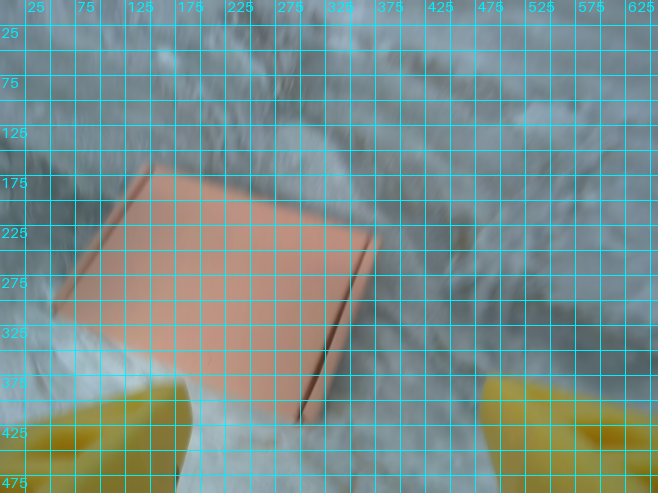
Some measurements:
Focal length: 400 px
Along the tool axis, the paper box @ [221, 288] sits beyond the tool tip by 11.1 cm.
